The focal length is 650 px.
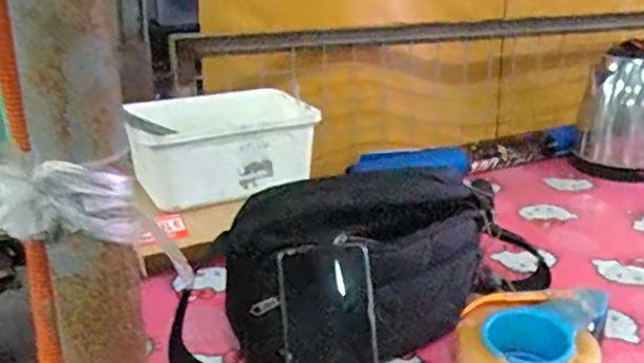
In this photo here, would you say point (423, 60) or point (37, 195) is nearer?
point (37, 195)

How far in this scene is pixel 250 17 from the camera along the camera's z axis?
1.162 m

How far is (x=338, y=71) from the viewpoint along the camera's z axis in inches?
45.70

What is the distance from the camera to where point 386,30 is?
1.174 meters

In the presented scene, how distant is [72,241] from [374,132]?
2.951 ft

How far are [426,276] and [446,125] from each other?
28.84 inches

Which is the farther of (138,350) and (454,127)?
(454,127)

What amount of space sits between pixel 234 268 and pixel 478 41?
84.0 centimetres

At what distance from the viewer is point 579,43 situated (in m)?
1.324

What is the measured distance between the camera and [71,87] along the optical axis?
0.378m

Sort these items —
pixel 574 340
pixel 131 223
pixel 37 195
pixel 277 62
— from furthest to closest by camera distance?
pixel 277 62, pixel 574 340, pixel 131 223, pixel 37 195

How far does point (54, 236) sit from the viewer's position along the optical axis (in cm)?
40.4

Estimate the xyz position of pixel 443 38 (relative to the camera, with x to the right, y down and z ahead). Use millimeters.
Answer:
(227, -269, 1222)

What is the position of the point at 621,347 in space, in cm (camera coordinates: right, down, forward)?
(30.6, 17.0, 66.6)

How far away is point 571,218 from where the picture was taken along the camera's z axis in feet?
3.171

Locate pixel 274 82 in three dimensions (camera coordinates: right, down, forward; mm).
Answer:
(-83, -172, 1132)

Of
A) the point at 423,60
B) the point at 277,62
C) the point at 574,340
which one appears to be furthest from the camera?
the point at 423,60

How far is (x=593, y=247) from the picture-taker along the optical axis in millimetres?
878

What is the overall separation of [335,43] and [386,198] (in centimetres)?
59.1

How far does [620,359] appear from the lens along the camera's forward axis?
653 mm

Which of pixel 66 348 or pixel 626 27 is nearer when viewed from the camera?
pixel 66 348

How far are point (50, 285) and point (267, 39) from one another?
2.392 ft

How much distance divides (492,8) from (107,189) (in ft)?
3.395
